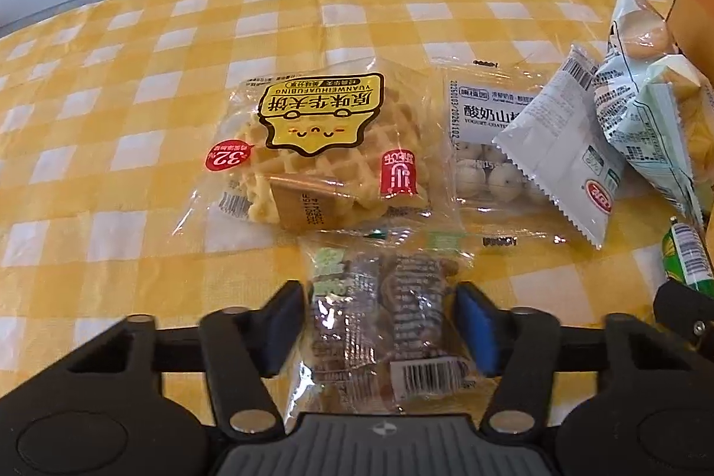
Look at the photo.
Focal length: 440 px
Q1. To get the biscuit bag @ 658,109 out of the picture by the shortest sideways route, do I slide it right or left?
A. right B. left
A1. A.

Q2. If the wrist turned the camera toward the biscuit bag @ 658,109, would it be turning right or left?
A. right B. left
A2. A.

